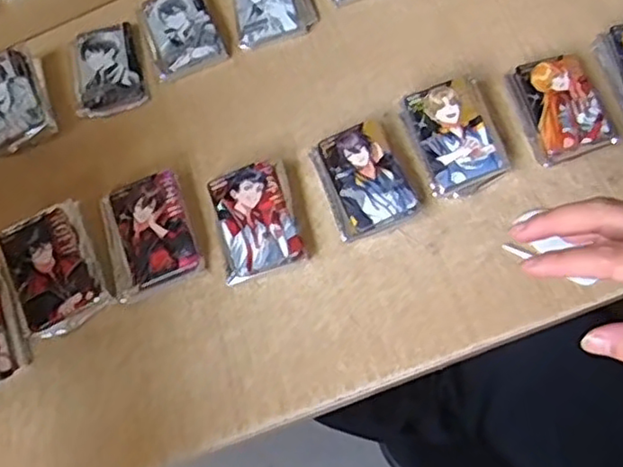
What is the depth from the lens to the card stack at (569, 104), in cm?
53.7
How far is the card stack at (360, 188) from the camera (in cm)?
52.1
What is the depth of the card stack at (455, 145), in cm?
52.7
